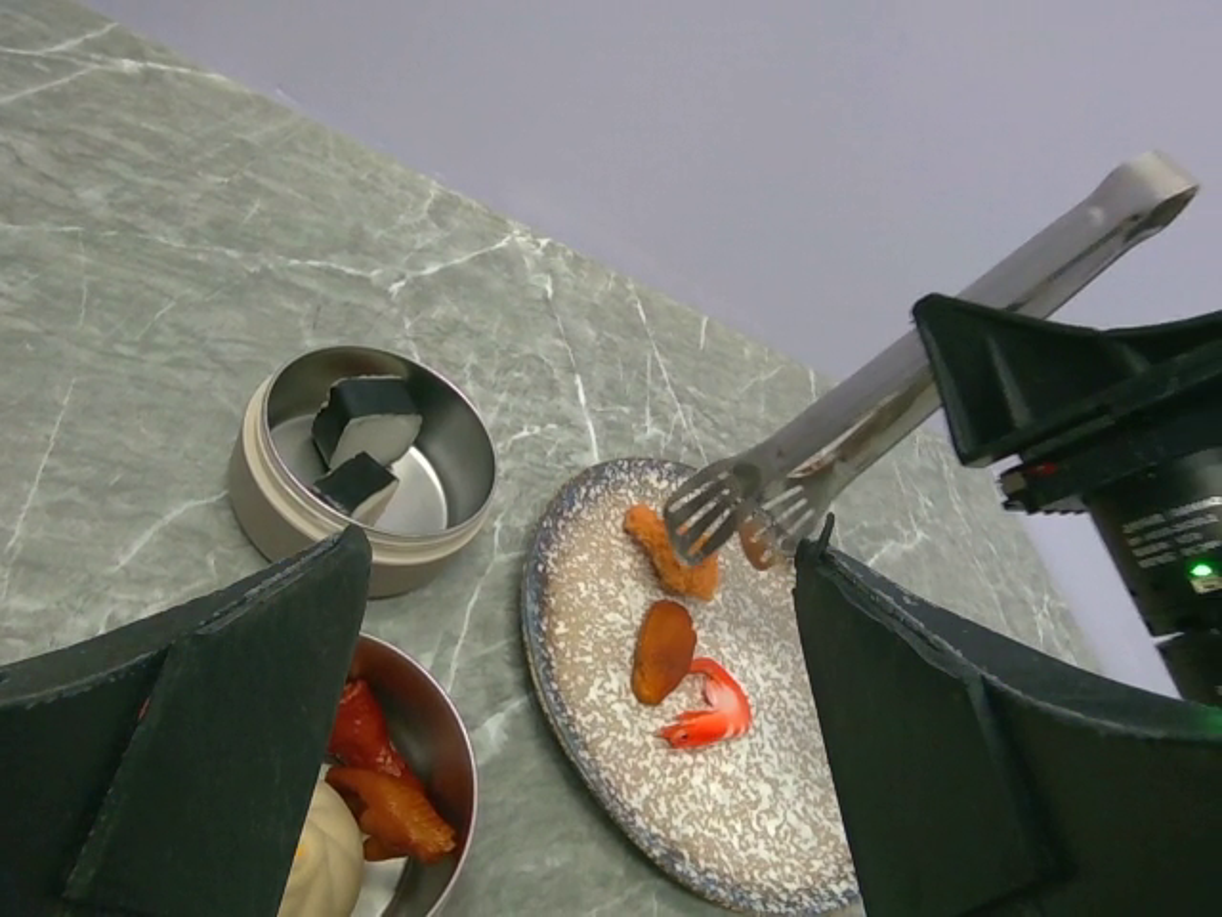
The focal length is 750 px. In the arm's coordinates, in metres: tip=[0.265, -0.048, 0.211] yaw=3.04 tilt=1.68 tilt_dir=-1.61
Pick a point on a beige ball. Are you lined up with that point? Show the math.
Beige ball: pixel (329, 860)
Spot straight below the gripper: (281, 852)
Error right in the image ≈ 0.007 m
Error up in the image ≈ -0.012 m
Image right, in the arm's axes = (cos(yaw), sin(yaw)) = (cos(3.04), sin(3.04)) = (-0.995, 0.101)
Image up, in the arm's axes = (-sin(yaw), cos(yaw)) = (-0.101, -0.995)
Move = error right * image right + error up * image up = 0.007 * (-0.995, 0.101) + (-0.012) * (-0.101, -0.995) = (-0.006, 0.013) m
Target = tip + move = (0.265, -0.048) + (-0.006, 0.013) = (0.259, -0.035) m
Length of the move = sqrt((-0.006)^2 + 0.013^2) = 0.014 m
Lined up (within 0.02 m)? 0.014 < 0.02, so yes
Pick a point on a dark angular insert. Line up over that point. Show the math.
Dark angular insert: pixel (363, 430)
Spot straight below the gripper: (281, 852)
Error right in the image ≈ -0.029 m, after correcting for the viewing angle (in raw pixels, the point is right of the landing spot)
Error up in the image ≈ 0.167 m
Image right, in the arm's axes = (cos(yaw), sin(yaw)) = (cos(3.04), sin(3.04)) = (-0.995, 0.101)
Image up, in the arm's axes = (-sin(yaw), cos(yaw)) = (-0.101, -0.995)
Move = error right * image right + error up * image up = -0.029 * (-0.995, 0.101) + 0.167 * (-0.101, -0.995) = (0.012, -0.169) m
Target = tip + move = (0.265, -0.048) + (0.012, -0.169) = (0.277, -0.217) m
Length of the move = sqrt(0.012^2 + (-0.169)^2) = 0.169 m
Already lined up (within 0.02 m)? 0.169 >= 0.02, so no
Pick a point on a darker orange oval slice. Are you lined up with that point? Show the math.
Darker orange oval slice: pixel (663, 650)
Spot straight below the gripper: (281, 852)
Error right in the image ≈ 0.157 m
Error up in the image ≈ 0.127 m
Image right, in the arm's axes = (cos(yaw), sin(yaw)) = (cos(3.04), sin(3.04)) = (-0.995, 0.101)
Image up, in the arm's axes = (-sin(yaw), cos(yaw)) = (-0.101, -0.995)
Move = error right * image right + error up * image up = 0.157 * (-0.995, 0.101) + 0.127 * (-0.101, -0.995) = (-0.169, -0.111) m
Target = tip + move = (0.265, -0.048) + (-0.169, -0.111) = (0.096, -0.159) m
Length of the move = sqrt((-0.169)^2 + (-0.111)^2) = 0.202 m
Lined up (within 0.02 m)? 0.202 >= 0.02, so no
